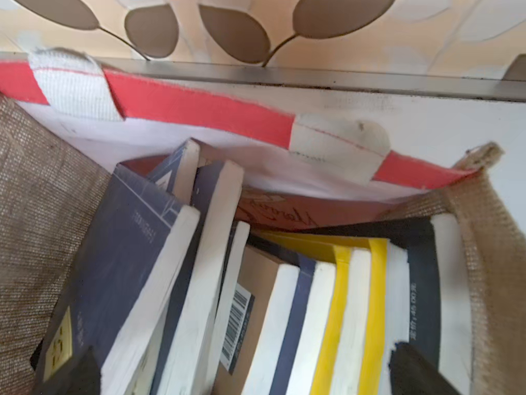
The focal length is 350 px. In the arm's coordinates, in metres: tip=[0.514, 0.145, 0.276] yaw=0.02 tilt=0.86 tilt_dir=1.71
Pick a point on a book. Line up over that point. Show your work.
Book: at (268, 277)
Where the gripper would land: (263, 346)
Error right in the picture ≈ 0.004 m
Error up in the picture ≈ 0.033 m
Picture right, in the arm's axes = (cos(yaw), sin(yaw)) = (cos(0.02), sin(0.02)) = (1.000, 0.020)
Picture up, in the arm's axes = (-sin(yaw), cos(yaw)) = (-0.020, 1.000)
Move = error right * picture right + error up * picture up = 0.004 * (1.000, 0.020) + 0.033 * (-0.020, 1.000) = (0.003, 0.033) m
Target = tip + move = (0.514, 0.145) + (0.003, 0.033) = (0.517, 0.178) m
Distance to move = sqrt(0.003^2 + 0.033^2) = 0.033 m
Lined up to begin with (within 0.02 m)? 0.033 >= 0.02, so no
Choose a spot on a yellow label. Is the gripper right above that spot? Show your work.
Yellow label: at (61, 346)
Where the gripper would land: (263, 346)
Error right in the picture ≈ -0.124 m
Error up in the picture ≈ -0.003 m
Picture right, in the arm's axes = (cos(yaw), sin(yaw)) = (cos(0.02), sin(0.02)) = (1.000, 0.020)
Picture up, in the arm's axes = (-sin(yaw), cos(yaw)) = (-0.020, 1.000)
Move = error right * picture right + error up * picture up = -0.124 * (1.000, 0.020) + (-0.003) * (-0.020, 1.000) = (-0.124, -0.005) m
Target = tip + move = (0.514, 0.145) + (-0.124, -0.005) = (0.390, 0.140) m
Distance to move = sqrt((-0.124)^2 + (-0.005)^2) = 0.124 m
Lined up (within 0.02 m)? 0.124 >= 0.02, so no
